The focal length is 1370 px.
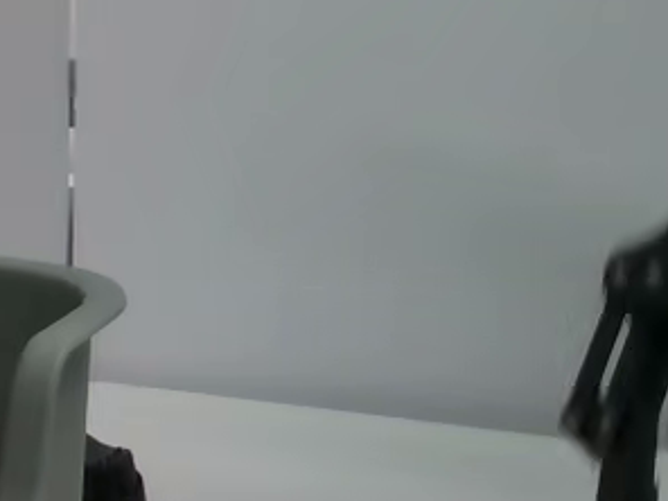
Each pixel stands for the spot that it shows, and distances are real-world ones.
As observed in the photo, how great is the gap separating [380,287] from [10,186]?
24.3 cm

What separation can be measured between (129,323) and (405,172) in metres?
0.203

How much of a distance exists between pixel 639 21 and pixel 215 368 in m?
0.337

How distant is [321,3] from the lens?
0.815 metres

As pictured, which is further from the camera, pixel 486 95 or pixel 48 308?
pixel 486 95

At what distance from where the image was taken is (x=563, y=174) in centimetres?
80.5

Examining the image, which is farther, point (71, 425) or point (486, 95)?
point (486, 95)

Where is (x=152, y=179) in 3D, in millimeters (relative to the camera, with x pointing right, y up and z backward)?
(-112, 44, -857)

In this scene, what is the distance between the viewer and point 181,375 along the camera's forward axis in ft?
2.882

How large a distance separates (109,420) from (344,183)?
0.196 m

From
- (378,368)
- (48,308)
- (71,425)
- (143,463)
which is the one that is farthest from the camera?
(378,368)

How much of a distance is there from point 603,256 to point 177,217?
263 mm

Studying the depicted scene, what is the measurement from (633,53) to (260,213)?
9.61 inches

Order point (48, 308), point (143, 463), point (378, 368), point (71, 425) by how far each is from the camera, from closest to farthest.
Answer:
point (71, 425) < point (48, 308) < point (143, 463) < point (378, 368)

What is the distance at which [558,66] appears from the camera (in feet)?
2.604

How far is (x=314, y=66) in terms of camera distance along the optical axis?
32.40 inches

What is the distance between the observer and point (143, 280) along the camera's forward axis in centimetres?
87.1

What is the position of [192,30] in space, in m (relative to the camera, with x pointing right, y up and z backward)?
(-0.085, 0.133, -0.833)

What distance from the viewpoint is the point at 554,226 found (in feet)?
2.664

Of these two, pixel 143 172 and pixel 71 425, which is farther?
pixel 143 172

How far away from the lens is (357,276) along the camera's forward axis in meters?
0.843

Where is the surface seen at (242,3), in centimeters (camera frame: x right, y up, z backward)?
(-5.5, 14.8, -82.4)

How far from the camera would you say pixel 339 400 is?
2.822ft
